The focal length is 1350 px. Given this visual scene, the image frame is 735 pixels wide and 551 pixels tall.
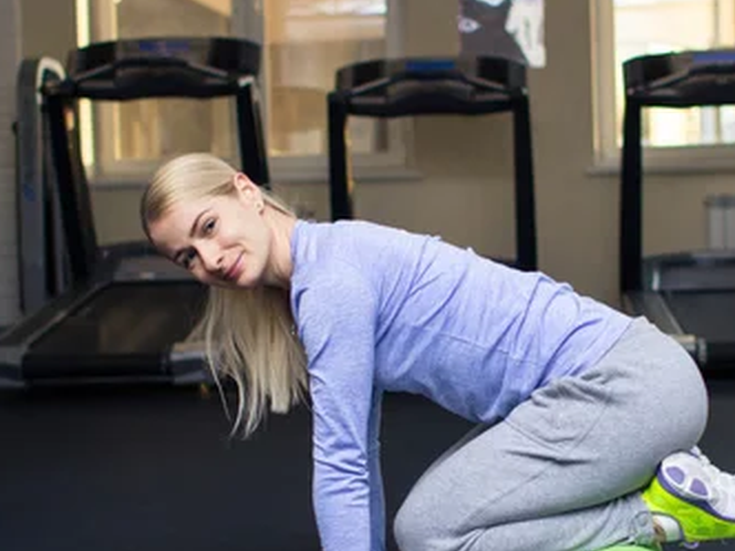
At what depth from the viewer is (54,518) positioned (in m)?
3.09

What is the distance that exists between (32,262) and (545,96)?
261 centimetres

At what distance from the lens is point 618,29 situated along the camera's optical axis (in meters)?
6.96

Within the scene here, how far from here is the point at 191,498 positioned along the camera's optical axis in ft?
10.7

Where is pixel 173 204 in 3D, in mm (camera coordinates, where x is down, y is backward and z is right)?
(-97, -1889, -265)

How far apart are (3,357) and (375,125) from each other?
2.61m

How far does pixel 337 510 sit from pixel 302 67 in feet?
18.0

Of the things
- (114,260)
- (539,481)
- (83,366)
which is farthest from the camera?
(114,260)

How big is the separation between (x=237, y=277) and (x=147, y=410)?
9.93ft

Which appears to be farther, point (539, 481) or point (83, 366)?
point (83, 366)

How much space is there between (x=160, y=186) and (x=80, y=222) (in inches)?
170

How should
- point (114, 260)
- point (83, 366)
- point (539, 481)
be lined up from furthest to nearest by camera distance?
point (114, 260), point (83, 366), point (539, 481)

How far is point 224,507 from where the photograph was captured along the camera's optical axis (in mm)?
3153

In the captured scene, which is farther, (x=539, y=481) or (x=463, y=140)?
(x=463, y=140)

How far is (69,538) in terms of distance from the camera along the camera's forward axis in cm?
289

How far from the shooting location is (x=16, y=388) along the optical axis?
17.1 ft

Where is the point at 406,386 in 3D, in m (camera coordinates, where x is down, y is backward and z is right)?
(0.17, -2.04, 0.06)

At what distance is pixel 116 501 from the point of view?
10.7ft

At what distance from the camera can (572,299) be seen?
208 cm

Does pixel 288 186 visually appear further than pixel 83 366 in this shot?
Yes

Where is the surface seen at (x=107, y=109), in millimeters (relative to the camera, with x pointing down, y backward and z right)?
(-864, -7190, -1349)

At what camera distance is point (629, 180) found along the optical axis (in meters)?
5.83

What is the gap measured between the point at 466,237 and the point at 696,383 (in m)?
4.87
